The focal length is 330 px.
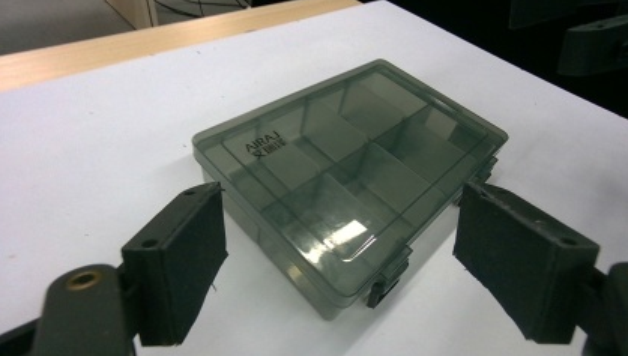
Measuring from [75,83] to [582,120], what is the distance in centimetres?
53.4

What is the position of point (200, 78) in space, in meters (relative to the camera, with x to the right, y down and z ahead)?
(-0.111, -0.097, 0.319)

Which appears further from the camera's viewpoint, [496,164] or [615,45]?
[496,164]

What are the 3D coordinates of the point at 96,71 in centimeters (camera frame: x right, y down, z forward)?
(-20.1, -9.9, 30.1)

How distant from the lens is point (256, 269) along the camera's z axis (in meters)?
0.198

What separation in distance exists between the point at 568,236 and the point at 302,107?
0.667 feet

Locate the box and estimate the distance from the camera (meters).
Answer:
(350, 170), 0.209 meters

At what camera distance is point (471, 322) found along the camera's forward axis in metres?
0.197

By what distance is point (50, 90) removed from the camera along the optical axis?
0.898 feet

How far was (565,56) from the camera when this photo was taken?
0.539 ft

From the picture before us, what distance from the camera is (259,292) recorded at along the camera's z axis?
0.190 meters

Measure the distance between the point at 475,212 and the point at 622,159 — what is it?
38.3 cm

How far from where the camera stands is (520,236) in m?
0.065

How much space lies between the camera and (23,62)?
32.8 cm

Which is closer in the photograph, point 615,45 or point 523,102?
point 615,45

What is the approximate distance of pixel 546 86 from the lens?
0.427 meters
